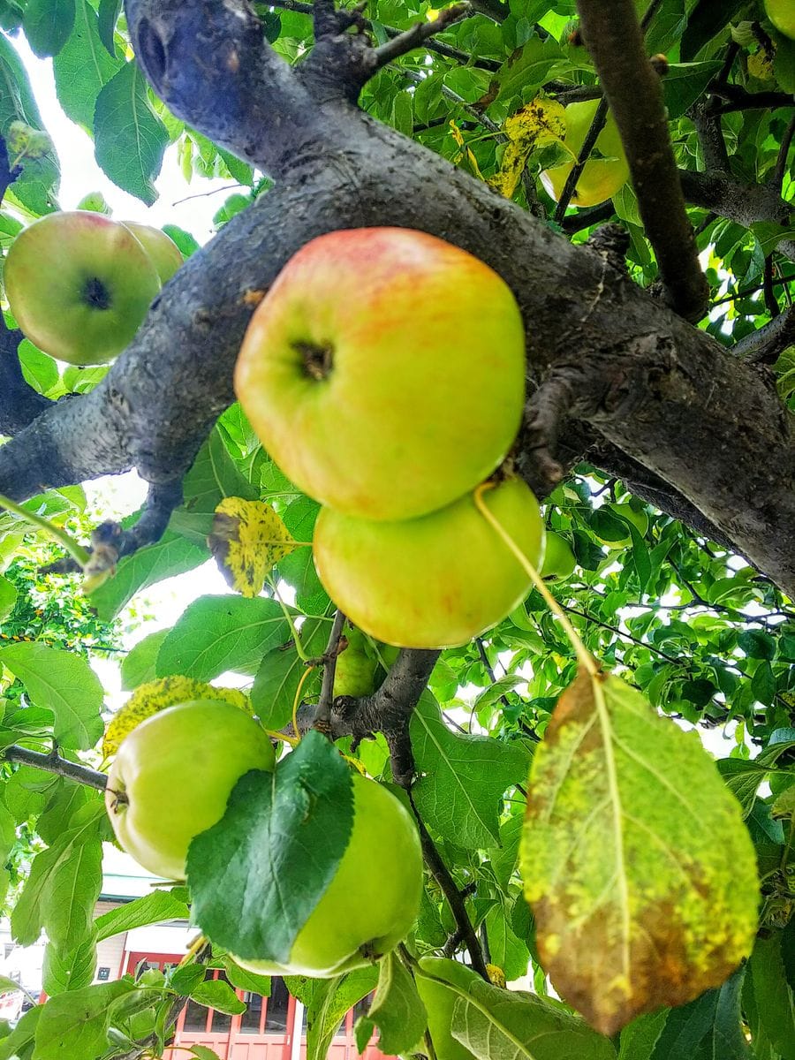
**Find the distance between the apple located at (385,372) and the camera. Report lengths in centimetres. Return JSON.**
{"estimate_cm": 23.4}

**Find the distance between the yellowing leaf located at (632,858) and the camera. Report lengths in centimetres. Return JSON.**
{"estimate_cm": 21.9}

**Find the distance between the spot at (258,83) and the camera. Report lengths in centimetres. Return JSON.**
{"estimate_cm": 31.4}

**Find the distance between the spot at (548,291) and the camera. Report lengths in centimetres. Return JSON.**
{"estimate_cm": 30.4}

